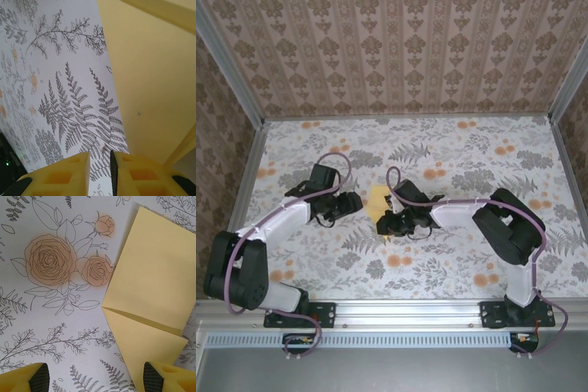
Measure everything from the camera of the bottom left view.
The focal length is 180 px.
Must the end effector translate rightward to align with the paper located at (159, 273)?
Yes.
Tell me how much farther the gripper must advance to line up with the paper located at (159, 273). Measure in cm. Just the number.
10.9
